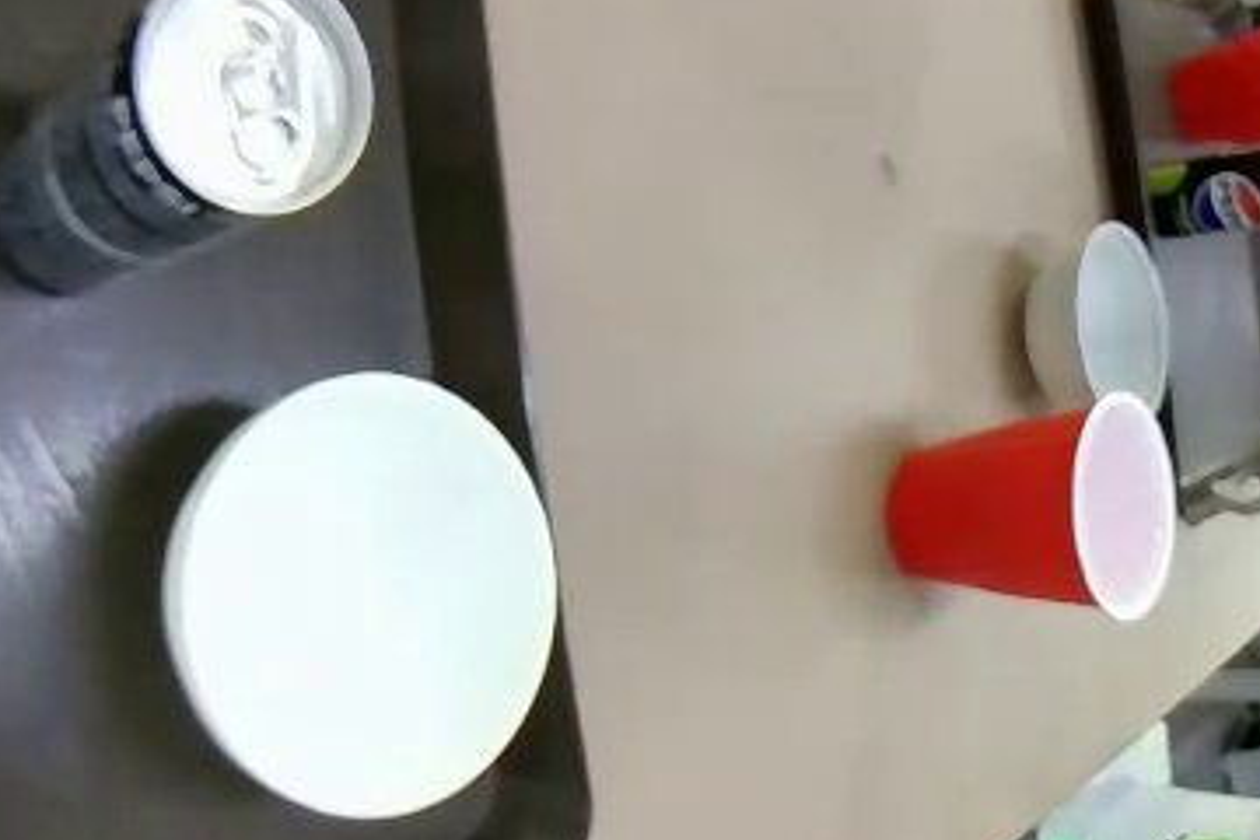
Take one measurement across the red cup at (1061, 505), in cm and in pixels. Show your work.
Real span ≈ 13.6 cm
Edge pixels: (887, 505), (1174, 505)
Span in pixels = 1174 - 887 = 287 px
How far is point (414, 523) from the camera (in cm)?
34.1
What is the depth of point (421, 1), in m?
0.392
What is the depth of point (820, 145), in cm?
57.7
